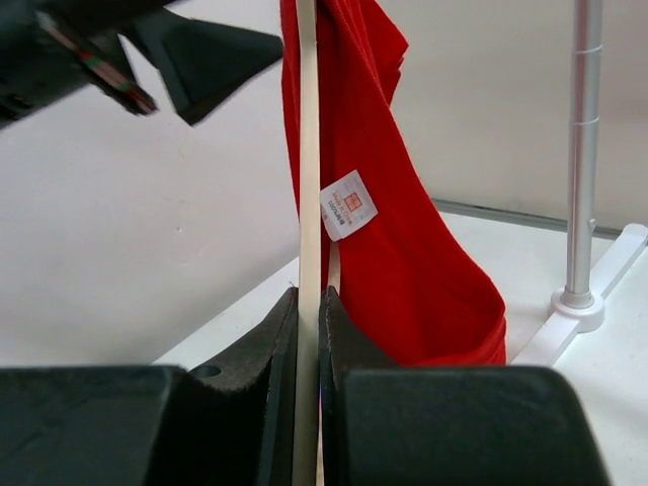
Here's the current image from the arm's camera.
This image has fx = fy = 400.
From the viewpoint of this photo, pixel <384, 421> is 3.2 cm away.
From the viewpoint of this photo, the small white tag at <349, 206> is 19.4 cm away.
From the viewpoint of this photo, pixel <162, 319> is 75.7 cm away.
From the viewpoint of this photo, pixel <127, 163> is 66.1 cm away.
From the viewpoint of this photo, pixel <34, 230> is 60.9 cm away.
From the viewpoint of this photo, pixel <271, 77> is 76.6 cm away.
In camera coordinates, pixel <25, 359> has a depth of 64.5 cm.
